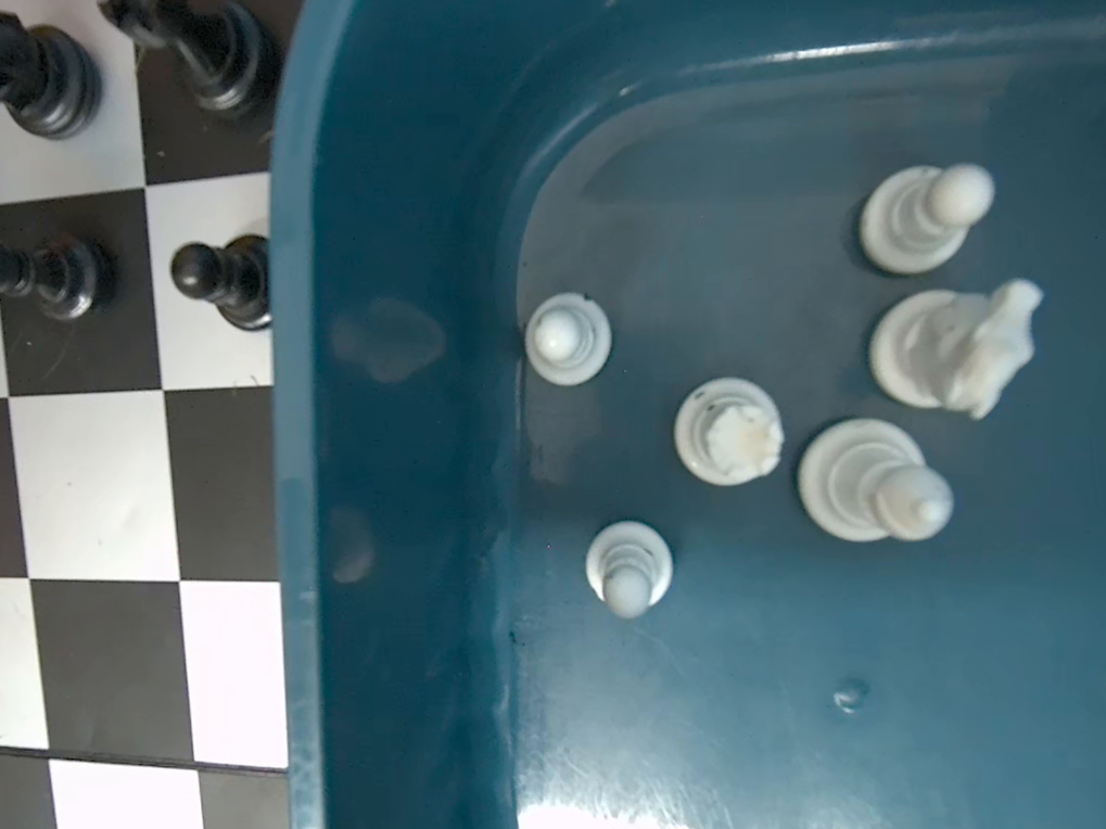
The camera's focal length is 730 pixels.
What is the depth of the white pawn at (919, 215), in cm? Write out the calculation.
Actual span: about 2.1 cm
Edges: (880, 266), (959, 164)
Span in pixels = sqrt((959 - 880)^2 + (266 - 164)^2) = 129 px
Depth = focal length * actual span / span in pixels = 730 * 2.1 / 129 = 11.9 cm
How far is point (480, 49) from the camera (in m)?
0.104
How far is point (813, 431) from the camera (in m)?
0.132
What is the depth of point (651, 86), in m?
0.128
